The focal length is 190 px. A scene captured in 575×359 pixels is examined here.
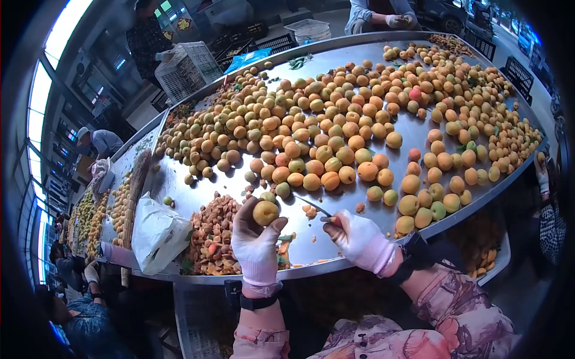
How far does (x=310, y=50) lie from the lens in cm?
90.8

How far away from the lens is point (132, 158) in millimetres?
1049

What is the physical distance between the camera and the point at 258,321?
0.245m

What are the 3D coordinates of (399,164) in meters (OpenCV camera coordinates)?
(0.320, -0.034, 0.474)

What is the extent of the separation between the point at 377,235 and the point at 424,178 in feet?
0.962

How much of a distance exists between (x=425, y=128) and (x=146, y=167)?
1.227m

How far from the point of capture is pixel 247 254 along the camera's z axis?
27.2cm

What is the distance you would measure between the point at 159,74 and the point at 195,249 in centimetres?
133.4

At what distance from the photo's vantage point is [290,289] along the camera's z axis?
1.560ft

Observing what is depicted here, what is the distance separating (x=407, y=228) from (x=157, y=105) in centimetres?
320.4

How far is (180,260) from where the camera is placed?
512mm

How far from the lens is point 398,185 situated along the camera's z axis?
451 millimetres

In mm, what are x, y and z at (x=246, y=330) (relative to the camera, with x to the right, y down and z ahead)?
(-79, 276, 235)

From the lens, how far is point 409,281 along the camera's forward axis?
224mm

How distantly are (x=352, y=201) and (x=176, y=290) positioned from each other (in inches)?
32.10

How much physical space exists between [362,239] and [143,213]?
0.648m

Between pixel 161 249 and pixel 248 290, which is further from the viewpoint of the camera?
pixel 161 249

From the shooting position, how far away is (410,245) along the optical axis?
23.0cm

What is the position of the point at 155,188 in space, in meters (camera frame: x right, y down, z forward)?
(-0.668, 0.060, 0.733)
